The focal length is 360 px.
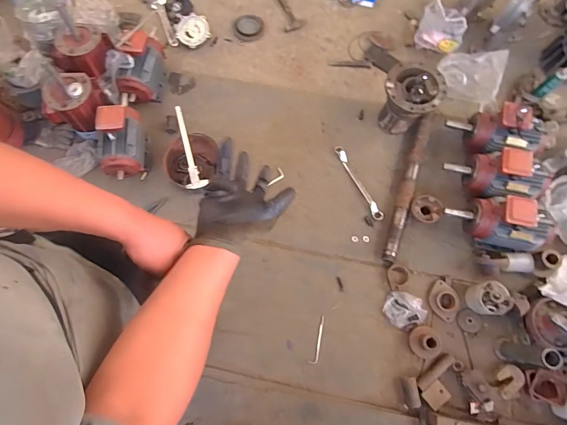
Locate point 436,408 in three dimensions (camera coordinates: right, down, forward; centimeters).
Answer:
(54.9, 71.1, 134.6)

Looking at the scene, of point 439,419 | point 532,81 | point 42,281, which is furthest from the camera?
point 532,81

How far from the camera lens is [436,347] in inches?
55.23

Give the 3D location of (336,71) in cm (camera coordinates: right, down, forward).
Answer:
(25.2, -68.2, 176.2)

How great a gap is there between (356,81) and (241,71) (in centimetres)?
55.2

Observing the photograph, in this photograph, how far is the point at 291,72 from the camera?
1.74 m

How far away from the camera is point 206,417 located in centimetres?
124.3

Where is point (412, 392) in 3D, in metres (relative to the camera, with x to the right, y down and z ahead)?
(0.462, 0.654, 1.347)

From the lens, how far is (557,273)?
4.833ft

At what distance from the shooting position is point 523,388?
136.8cm

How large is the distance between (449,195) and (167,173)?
3.968 feet

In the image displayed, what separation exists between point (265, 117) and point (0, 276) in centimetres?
141.6

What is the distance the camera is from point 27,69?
134.6 cm

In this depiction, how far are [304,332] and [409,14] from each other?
1700 mm

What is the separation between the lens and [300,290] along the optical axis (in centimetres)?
142.6

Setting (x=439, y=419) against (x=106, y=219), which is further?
(x=439, y=419)

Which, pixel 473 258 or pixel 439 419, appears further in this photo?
pixel 473 258

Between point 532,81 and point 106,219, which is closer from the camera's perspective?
point 106,219

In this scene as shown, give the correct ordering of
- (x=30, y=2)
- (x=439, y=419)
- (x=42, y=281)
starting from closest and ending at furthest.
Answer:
(x=42, y=281), (x=439, y=419), (x=30, y=2)

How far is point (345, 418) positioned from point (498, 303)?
706mm

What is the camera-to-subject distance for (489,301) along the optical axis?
54.32 inches

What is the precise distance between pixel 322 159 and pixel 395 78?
1.416 feet

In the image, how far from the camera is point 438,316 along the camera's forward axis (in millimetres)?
1442
